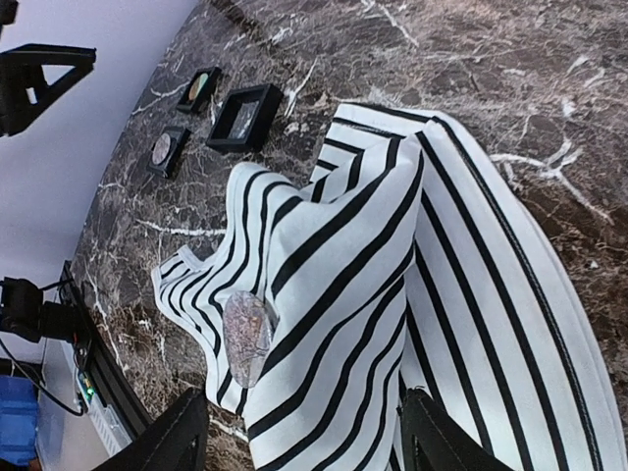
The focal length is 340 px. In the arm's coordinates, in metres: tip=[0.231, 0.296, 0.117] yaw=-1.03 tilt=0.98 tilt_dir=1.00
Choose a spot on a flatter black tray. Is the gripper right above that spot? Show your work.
Flatter black tray: at (267, 95)
Where the gripper would land: (399, 386)
Offset right in the picture: about -0.095 m
Offset up in the picture: about 0.250 m
Picture right, in the arm's axes = (cos(yaw), sin(yaw)) = (cos(-1.03), sin(-1.03)) = (0.515, -0.857)
Picture up, in the arm's axes = (-sin(yaw), cos(yaw)) = (0.857, 0.515)
Move = offset right * picture right + offset up * picture up = -0.095 * (0.515, -0.857) + 0.250 * (0.857, 0.515) = (0.165, 0.210) m
Target = tip + move = (0.231, 0.296) + (0.165, 0.210) = (0.396, 0.506) m
Length of the move = sqrt(0.165^2 + 0.210^2) = 0.267 m
Lined up (within 0.02 m)? 0.267 >= 0.02, so no
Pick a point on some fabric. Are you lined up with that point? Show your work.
Fabric: at (428, 279)
Where the gripper would land: (399, 386)
Offset right in the picture: about 0.017 m
Offset up in the picture: about 0.060 m
Picture right, in the arm's axes = (cos(yaw), sin(yaw)) = (cos(-1.03), sin(-1.03)) = (0.515, -0.857)
Picture up, in the arm's axes = (-sin(yaw), cos(yaw)) = (0.857, 0.515)
Move = offset right * picture right + offset up * picture up = 0.017 * (0.515, -0.857) + 0.060 * (0.857, 0.515) = (0.060, 0.016) m
Target = tip + move = (0.231, 0.296) + (0.060, 0.016) = (0.291, 0.312) m
Length of the move = sqrt(0.060^2 + 0.016^2) = 0.062 m
Lined up (within 0.02 m)? 0.062 >= 0.02, so no
